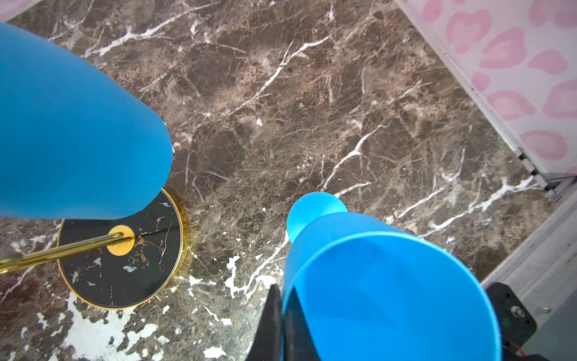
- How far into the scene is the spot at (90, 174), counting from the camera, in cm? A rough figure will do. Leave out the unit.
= 9
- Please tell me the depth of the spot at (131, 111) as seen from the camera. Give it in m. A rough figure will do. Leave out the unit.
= 0.11
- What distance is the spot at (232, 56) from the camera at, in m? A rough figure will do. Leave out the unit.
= 0.31
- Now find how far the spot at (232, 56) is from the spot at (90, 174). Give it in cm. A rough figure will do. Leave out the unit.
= 28
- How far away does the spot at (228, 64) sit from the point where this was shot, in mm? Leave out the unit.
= 306
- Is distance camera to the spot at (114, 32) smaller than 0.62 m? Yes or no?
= yes
